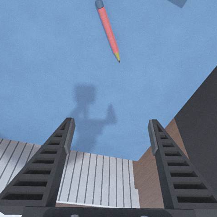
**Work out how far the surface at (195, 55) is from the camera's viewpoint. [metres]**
0.34 metres

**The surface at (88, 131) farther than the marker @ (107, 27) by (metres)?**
0.23 metres

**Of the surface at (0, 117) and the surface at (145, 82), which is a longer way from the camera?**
the surface at (0, 117)

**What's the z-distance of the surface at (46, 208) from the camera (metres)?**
0.09 metres

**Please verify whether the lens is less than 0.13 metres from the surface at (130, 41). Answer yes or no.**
no

